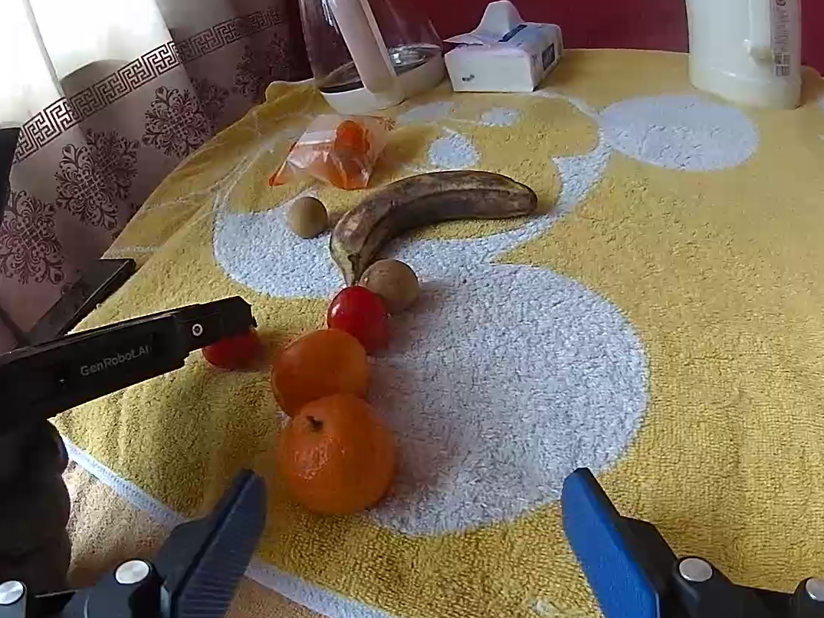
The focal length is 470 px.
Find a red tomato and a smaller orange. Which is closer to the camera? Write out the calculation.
Red tomato: pixel (357, 310), depth ≈ 20.1 cm
Smaller orange: pixel (336, 451), depth ≈ 13.9 cm
Comparison: 13.9 < 20.1
Closer: smaller orange
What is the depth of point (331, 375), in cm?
17.3
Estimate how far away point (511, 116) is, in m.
0.340
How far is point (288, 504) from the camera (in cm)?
16.3
